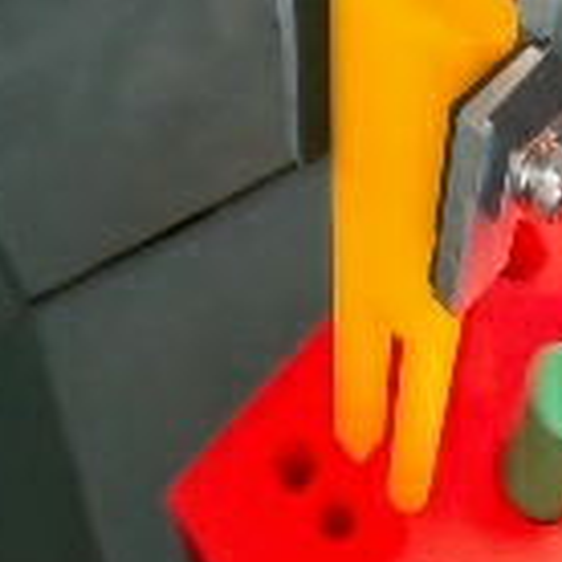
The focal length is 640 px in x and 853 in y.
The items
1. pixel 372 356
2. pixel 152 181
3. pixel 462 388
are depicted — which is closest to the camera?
pixel 372 356

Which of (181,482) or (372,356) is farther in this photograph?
(181,482)

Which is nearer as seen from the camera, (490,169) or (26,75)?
(490,169)

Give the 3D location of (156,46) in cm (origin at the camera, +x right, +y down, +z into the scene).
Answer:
(-7.2, -10.2, 38.9)

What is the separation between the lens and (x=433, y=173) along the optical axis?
0.14 metres

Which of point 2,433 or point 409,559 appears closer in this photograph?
point 409,559

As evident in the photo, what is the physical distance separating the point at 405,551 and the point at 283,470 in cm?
6.2

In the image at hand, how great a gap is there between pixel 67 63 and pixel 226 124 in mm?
92

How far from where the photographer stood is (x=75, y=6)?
0.37m

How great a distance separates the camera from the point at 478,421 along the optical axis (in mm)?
274

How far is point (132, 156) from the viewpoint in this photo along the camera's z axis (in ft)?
1.28

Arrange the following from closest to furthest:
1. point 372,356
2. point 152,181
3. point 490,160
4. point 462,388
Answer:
point 490,160 → point 372,356 → point 462,388 → point 152,181

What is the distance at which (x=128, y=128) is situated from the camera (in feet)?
1.27

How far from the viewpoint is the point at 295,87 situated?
0.15m

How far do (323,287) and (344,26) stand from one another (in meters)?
0.24

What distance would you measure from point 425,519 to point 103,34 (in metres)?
0.27

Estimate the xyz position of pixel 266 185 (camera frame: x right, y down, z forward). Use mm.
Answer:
(-8, -46, 420)

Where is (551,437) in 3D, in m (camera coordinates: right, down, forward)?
(0.096, 0.042, 0.217)

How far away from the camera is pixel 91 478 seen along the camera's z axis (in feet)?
1.08

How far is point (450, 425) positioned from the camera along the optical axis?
27.5 centimetres

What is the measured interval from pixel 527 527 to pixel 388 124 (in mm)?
167

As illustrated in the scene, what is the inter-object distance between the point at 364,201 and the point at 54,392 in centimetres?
24.6

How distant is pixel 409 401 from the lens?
0.627ft
